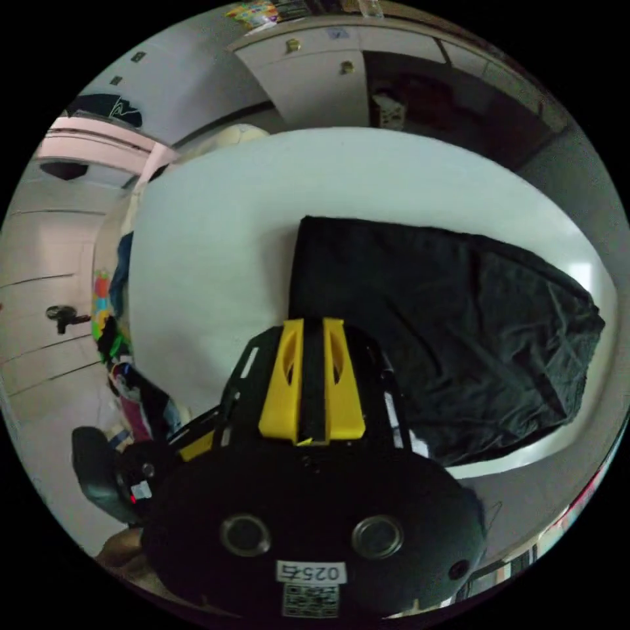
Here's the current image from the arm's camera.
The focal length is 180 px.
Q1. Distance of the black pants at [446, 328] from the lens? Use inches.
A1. Close to 5 inches.

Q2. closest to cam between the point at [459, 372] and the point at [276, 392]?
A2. It looks like the point at [276, 392] is nearer.

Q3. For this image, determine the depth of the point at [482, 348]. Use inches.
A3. The point at [482, 348] sits about 5 inches away.

